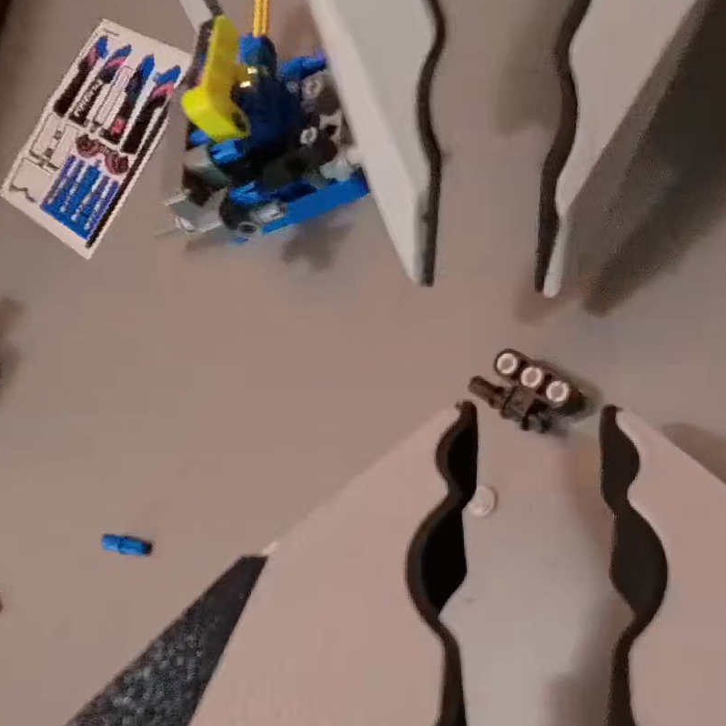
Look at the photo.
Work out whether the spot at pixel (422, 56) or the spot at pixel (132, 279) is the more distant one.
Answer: the spot at pixel (132, 279)
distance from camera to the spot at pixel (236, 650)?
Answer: 8.3 cm
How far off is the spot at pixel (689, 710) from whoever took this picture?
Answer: 6.4 cm
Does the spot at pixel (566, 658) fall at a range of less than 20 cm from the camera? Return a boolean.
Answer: true
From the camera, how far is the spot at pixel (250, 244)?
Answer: 26.4 cm
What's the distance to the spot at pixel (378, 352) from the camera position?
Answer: 21.5 cm
